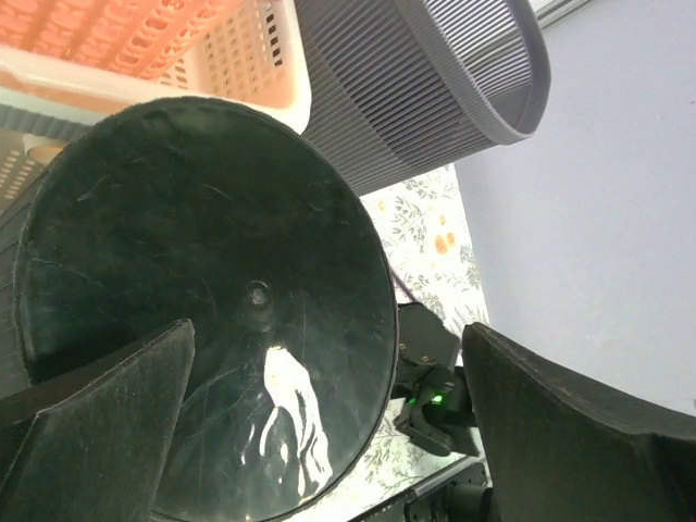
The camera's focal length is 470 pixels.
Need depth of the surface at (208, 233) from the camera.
Approximately 19.6 centimeters

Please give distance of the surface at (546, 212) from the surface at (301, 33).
Approximately 64.4 centimeters

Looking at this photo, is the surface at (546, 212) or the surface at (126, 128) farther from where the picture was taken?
The surface at (546, 212)

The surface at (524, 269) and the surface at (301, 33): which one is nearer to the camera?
The surface at (301, 33)

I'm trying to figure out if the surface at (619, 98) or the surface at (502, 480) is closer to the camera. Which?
The surface at (502, 480)

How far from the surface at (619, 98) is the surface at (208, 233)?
Approximately 84.0 centimeters

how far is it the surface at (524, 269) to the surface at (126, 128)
Approximately 85.6 centimeters

